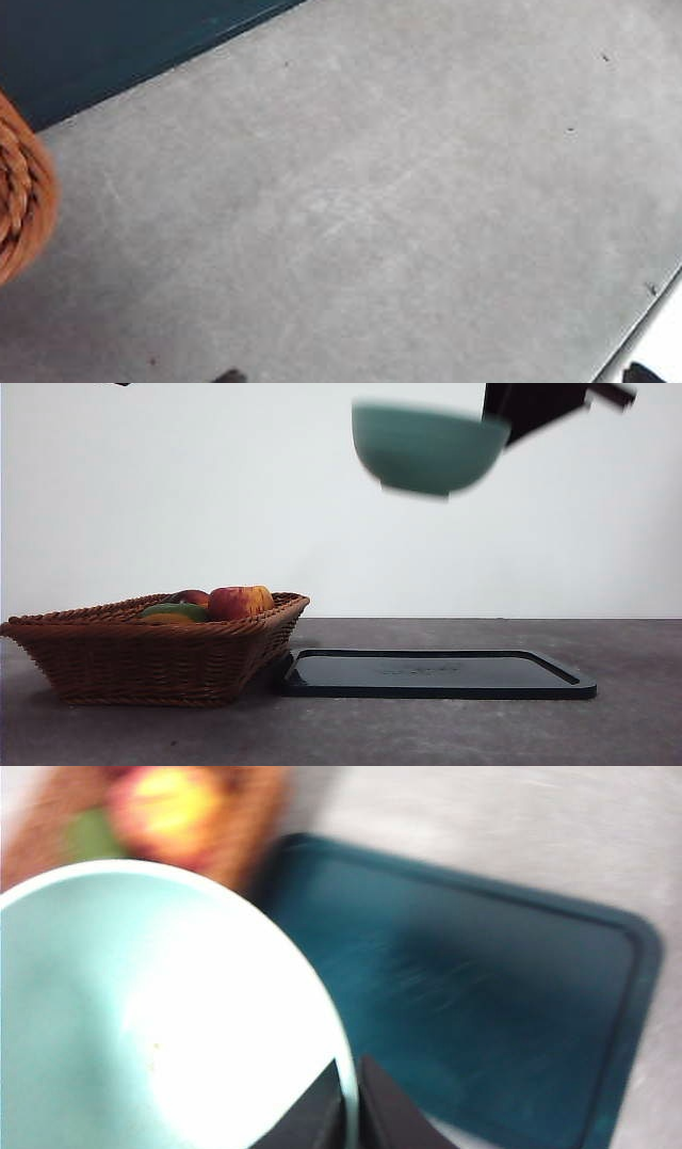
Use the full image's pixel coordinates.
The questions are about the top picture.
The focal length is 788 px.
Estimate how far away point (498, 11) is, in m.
0.492
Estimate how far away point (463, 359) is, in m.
0.377
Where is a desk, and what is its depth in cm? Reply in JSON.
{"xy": [390, 182], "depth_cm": 39.9}
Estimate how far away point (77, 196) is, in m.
0.322
